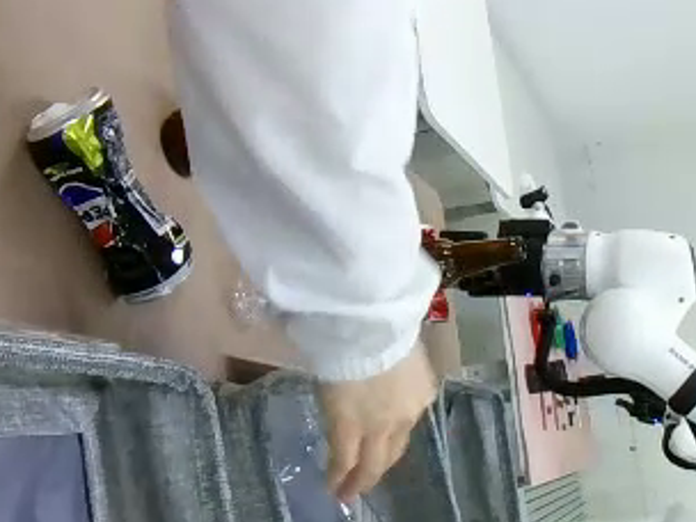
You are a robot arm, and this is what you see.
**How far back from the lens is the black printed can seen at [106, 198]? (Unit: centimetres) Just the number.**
49.0

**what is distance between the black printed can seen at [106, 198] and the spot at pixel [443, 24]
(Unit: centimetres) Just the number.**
116.9

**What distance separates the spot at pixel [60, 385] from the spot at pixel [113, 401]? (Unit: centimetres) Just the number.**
3.7

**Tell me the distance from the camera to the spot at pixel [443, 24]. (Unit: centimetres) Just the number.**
153.7

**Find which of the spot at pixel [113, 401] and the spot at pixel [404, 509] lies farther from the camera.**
spot at pixel [404, 509]

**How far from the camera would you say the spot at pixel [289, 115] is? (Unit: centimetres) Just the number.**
36.8

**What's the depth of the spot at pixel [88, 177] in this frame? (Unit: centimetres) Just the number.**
48.1

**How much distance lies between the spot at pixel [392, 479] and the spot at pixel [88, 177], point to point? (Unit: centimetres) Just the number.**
43.1

